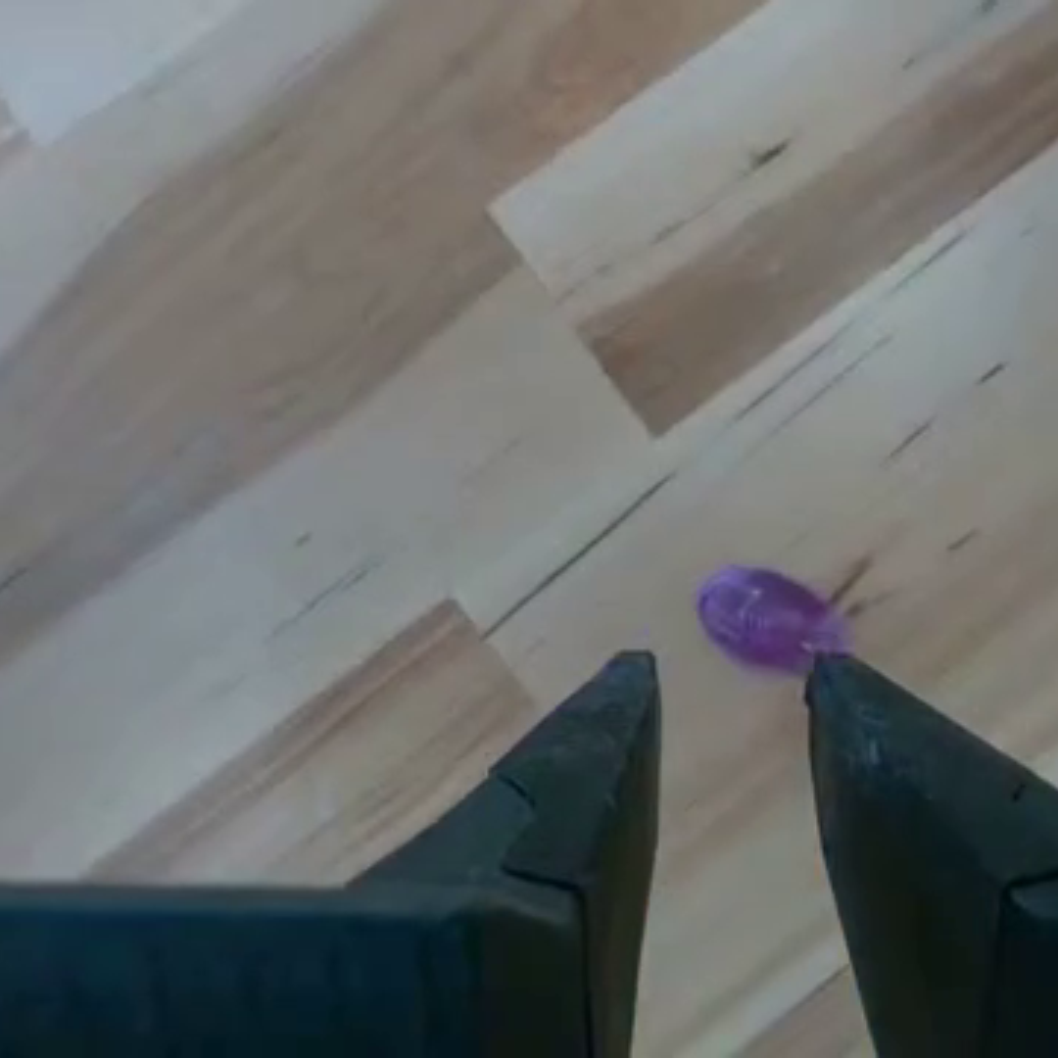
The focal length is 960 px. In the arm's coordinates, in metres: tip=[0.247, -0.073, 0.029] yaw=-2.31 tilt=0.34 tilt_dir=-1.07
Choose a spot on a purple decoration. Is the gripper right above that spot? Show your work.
Purple decoration: pixel (771, 621)
Where the gripper would land: (691, 651)
Gap right in the picture ≈ 0.013 m
Gap up in the picture ≈ 0.005 m
Picture right, in the arm's axes = (cos(yaw), sin(yaw)) = (cos(-2.31), sin(-2.31)) = (-0.674, -0.739)
Picture up, in the arm's axes = (-sin(yaw), cos(yaw)) = (0.739, -0.674)
Move = gap right × picture right + gap up × picture up = 0.013 × (-0.674, -0.739) + 0.005 × (0.739, -0.674) = (-0.005, -0.013) m
New position = tip + move = (0.247, -0.073) + (-0.005, -0.013) = (0.242, -0.086) m
Distance to move = √((-0.005)² + (-0.013)²) = 0.014 m
Lined up (within 0.02 m)? 0.014 < 0.02, so yes
